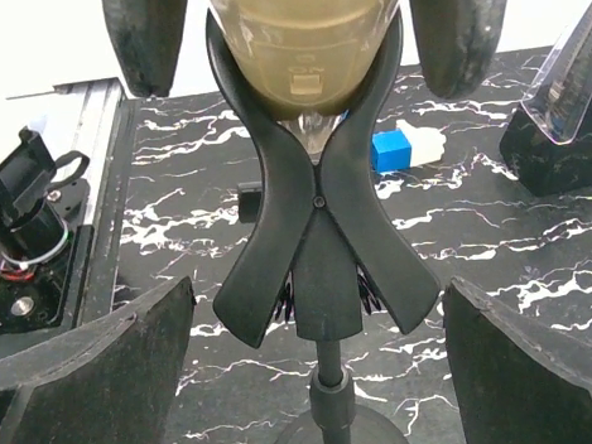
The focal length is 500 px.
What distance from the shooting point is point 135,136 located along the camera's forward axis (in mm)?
652

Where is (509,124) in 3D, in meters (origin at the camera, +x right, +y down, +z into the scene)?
(0.241, -0.110, 0.546)

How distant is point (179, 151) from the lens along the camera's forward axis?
2.039 ft

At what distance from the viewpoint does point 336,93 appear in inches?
3.88

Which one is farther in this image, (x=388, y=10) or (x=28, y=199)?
(x=28, y=199)

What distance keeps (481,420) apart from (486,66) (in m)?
0.08

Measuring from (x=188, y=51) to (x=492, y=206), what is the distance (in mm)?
468

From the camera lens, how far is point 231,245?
514 mm

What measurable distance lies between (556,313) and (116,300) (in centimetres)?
40.7

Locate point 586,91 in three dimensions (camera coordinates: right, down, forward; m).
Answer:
(0.270, -0.122, 0.445)

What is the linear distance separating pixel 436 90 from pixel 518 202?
0.50 m

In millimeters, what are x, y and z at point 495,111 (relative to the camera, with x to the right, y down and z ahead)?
(254, -141, 618)

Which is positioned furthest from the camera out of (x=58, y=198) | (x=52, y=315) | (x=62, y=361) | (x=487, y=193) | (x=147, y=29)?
(x=58, y=198)

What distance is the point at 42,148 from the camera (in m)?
0.45

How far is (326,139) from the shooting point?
0.388ft

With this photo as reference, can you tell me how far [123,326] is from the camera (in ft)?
0.34

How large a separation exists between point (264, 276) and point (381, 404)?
315 millimetres

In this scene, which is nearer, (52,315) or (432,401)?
(432,401)

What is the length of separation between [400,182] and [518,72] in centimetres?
27.7

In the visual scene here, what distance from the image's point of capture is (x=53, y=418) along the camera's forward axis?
0.07 m

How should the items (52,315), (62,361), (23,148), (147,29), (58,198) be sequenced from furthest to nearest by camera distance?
(58,198)
(52,315)
(23,148)
(62,361)
(147,29)

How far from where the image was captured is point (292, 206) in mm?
114

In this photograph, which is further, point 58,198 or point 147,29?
point 58,198
